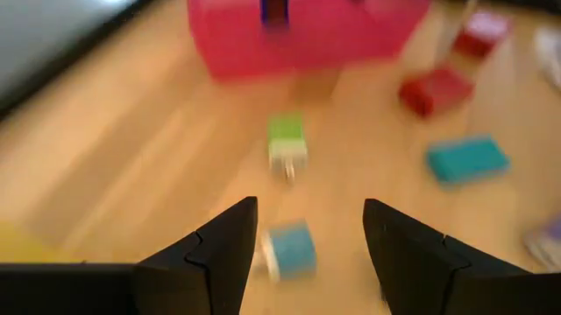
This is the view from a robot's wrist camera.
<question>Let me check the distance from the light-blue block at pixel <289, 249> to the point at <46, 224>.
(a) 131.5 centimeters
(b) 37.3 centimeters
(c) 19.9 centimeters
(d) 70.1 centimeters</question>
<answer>(c)</answer>
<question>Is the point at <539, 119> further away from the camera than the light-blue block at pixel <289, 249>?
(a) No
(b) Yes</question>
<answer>(b)</answer>
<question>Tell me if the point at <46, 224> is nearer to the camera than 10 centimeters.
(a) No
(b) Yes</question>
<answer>(a)</answer>
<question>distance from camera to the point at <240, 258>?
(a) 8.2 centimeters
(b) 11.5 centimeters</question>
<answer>(a)</answer>
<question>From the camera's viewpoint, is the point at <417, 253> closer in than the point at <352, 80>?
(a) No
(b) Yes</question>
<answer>(b)</answer>
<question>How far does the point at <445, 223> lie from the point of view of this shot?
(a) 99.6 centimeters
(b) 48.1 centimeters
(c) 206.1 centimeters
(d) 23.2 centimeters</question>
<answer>(d)</answer>
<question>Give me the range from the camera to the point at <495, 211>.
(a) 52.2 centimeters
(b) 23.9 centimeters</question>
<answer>(b)</answer>
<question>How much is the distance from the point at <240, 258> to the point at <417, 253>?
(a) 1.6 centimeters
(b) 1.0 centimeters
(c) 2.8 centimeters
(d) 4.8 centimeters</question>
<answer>(d)</answer>
